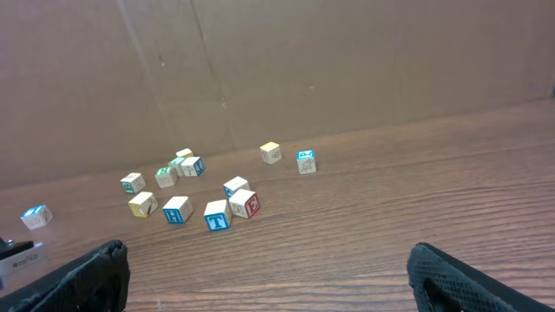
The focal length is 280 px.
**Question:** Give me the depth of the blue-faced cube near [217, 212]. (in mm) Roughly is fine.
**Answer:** ~394 mm

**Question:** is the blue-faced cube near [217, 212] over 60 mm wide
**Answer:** nope

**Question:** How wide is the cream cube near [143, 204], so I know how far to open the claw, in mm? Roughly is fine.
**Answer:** ~43 mm

